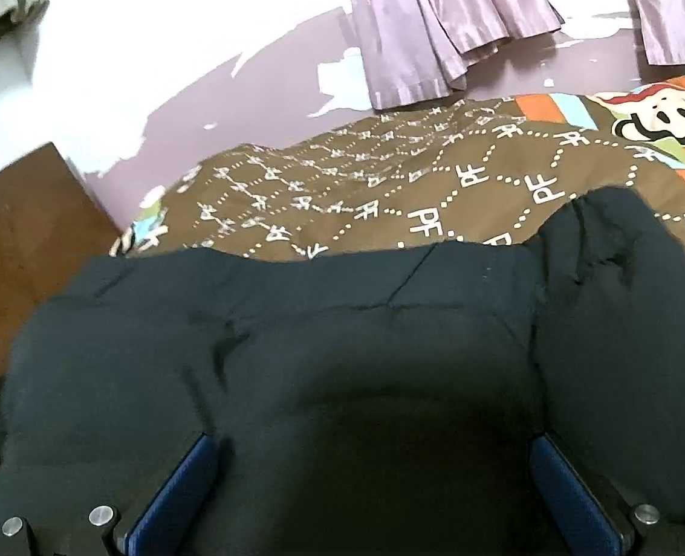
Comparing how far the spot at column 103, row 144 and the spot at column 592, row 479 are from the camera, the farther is the spot at column 103, row 144.
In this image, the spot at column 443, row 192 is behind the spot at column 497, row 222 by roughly 51 millimeters.
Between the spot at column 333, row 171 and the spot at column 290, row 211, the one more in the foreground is the spot at column 290, row 211.
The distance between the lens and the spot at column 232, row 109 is 918 millimeters.
